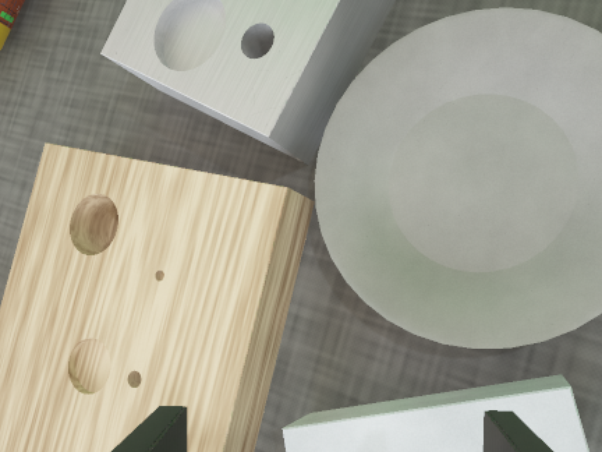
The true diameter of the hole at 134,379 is 0.9 cm.
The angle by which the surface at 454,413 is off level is 0 deg.
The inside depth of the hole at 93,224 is 3.2 cm.
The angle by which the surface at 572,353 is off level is 0 deg.
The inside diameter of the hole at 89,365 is 3.2 cm.
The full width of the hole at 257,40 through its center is 2.0 cm.
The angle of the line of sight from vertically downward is 25 deg.
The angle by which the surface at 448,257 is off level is 0 deg.
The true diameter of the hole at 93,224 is 3.8 cm.
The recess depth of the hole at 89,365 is 0.5 cm.
